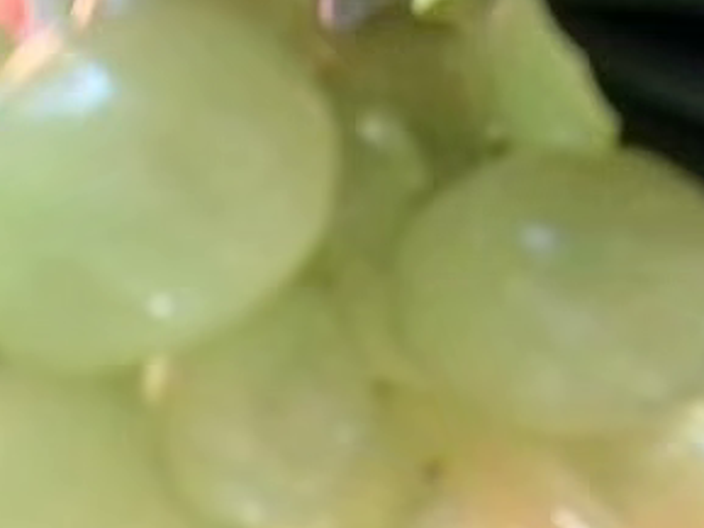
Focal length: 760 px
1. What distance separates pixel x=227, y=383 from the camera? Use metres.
0.071
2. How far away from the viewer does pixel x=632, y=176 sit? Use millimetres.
70
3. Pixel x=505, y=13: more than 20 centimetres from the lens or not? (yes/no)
no
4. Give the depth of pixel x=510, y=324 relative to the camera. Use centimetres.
6.9
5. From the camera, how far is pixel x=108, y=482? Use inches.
2.6
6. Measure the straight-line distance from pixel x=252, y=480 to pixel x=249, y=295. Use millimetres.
19
